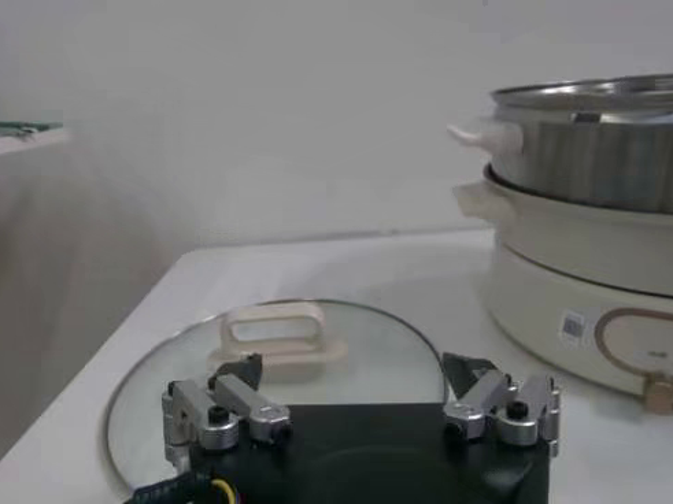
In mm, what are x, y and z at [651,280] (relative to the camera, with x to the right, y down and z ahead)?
(210, 19, 299)

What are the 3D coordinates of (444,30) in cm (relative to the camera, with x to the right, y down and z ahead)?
(14.8, -30.3, 61.9)

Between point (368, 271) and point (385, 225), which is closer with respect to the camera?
point (368, 271)

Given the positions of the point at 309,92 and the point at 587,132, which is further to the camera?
the point at 309,92

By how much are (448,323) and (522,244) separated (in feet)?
0.41

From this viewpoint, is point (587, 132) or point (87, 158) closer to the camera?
point (587, 132)

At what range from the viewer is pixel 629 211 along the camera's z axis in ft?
0.95

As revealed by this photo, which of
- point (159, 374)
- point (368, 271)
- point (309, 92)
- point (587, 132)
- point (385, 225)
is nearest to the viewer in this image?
point (587, 132)

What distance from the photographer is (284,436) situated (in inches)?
6.02

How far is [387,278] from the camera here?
0.57 metres

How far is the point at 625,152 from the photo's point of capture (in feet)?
0.93

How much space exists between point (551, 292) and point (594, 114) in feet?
0.44

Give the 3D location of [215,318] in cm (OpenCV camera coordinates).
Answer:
(-13.8, 7.6, 51.1)

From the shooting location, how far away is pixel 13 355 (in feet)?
2.65

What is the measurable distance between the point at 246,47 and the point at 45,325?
591 millimetres

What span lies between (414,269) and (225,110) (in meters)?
0.36

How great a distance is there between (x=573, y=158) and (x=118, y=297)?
72.1 centimetres

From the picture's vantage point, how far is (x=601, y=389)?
35.2 centimetres

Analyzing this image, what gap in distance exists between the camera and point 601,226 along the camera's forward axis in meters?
0.31

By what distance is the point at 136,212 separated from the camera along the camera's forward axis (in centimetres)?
71.5

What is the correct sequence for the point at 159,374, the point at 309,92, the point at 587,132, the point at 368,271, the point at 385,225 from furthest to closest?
the point at 385,225
the point at 309,92
the point at 368,271
the point at 159,374
the point at 587,132

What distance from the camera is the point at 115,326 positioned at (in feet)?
2.58

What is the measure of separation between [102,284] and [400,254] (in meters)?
0.51
